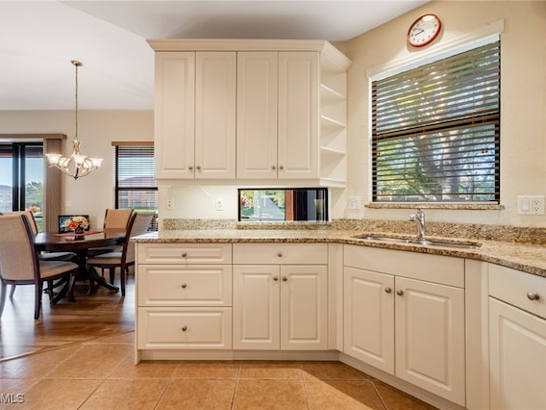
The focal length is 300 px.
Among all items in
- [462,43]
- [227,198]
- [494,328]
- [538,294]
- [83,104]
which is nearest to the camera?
[538,294]

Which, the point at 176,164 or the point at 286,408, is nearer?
the point at 286,408

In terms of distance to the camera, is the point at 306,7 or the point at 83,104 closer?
the point at 306,7

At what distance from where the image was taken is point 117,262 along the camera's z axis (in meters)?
3.65

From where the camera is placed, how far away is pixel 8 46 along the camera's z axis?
312cm

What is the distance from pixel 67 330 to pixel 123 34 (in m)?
2.87

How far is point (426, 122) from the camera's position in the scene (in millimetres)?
2219

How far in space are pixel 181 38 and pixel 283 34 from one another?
0.87 metres

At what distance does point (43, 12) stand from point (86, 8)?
0.70 meters

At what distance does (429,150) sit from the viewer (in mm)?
2221

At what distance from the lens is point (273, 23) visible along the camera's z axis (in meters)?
2.44

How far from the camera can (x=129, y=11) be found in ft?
7.38

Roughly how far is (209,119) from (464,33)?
1.88 meters

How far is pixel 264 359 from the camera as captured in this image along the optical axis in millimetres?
2124

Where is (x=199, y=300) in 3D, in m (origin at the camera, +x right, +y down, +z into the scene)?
(-0.51, 0.67, 2.05)

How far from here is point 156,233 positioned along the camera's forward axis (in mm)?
2349

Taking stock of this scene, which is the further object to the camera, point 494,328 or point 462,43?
point 462,43

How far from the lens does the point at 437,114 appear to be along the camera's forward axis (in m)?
2.17

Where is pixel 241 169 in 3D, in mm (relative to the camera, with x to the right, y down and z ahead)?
(-248, -275, 2320)

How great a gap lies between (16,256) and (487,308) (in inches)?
152

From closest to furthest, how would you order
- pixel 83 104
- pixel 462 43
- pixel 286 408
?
pixel 286 408 < pixel 462 43 < pixel 83 104

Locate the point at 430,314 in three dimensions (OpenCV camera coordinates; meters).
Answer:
(0.84, 0.59, 1.62)

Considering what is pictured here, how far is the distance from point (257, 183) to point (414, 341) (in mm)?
1472
